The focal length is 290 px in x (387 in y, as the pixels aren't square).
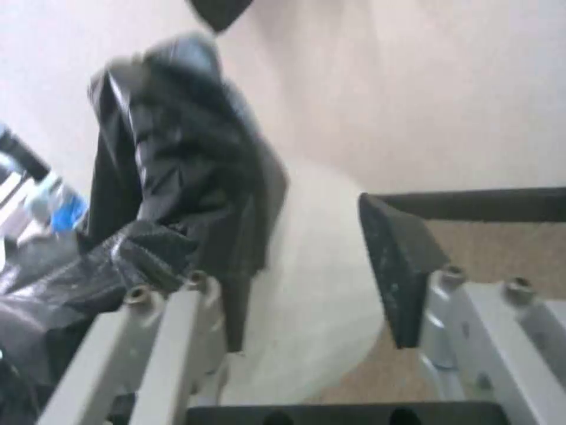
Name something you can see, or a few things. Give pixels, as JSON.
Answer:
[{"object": "trash bin", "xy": [318, 266]}, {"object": "trash bag", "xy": [177, 177]}]

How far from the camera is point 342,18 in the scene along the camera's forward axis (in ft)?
1.410

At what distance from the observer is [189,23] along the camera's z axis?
19.63 inches

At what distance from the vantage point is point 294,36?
480 mm

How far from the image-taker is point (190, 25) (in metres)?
0.499

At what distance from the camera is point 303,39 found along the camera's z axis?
47.7 cm

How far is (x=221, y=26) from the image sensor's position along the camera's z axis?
40.1cm
